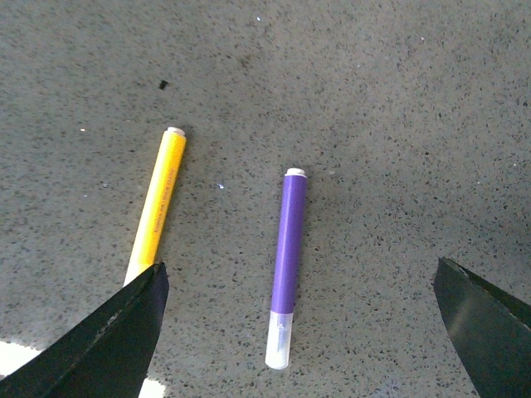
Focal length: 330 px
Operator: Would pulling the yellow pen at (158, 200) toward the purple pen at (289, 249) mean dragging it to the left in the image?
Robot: No.
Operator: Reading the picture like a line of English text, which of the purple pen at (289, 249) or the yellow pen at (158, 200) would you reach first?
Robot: The yellow pen.
